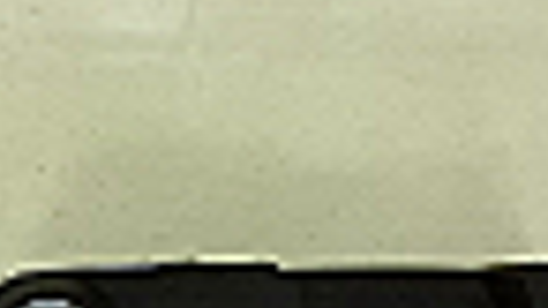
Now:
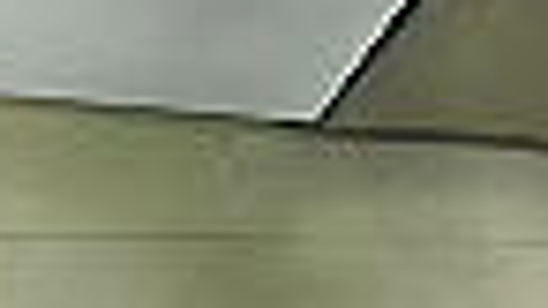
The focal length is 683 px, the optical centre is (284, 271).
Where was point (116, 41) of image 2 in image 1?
out of view
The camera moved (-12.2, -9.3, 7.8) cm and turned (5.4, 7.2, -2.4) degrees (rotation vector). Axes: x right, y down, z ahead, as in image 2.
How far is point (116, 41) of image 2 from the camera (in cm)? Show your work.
Match in image 1: out of view, so can't triangulate
Depth ≈ 58.7 cm
